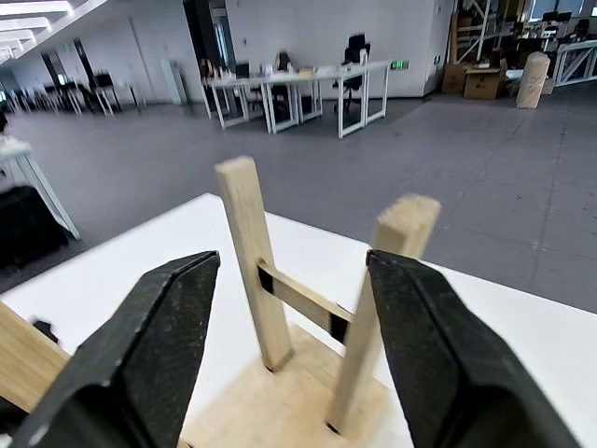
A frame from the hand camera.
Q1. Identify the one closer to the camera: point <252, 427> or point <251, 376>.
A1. point <252, 427>

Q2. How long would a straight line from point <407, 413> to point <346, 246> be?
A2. approximately 461 mm

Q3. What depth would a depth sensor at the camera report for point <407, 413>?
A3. approximately 71 mm

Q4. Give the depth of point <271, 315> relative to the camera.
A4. approximately 280 mm

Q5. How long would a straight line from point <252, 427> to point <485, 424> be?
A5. approximately 271 mm

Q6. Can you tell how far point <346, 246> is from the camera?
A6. approximately 526 mm

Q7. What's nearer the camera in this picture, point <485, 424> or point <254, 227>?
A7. point <485, 424>

